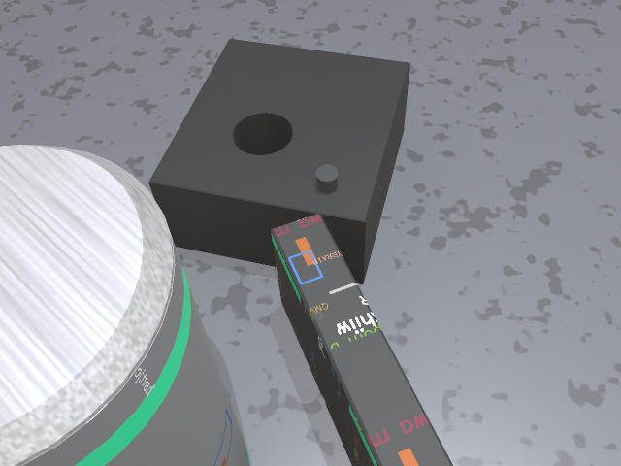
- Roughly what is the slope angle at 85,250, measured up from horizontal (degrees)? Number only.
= 0
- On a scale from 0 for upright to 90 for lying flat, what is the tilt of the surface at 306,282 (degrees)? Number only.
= 90
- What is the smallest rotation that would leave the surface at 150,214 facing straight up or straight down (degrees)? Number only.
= 45
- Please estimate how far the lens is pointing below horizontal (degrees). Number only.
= 52
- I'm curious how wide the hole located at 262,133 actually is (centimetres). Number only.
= 2
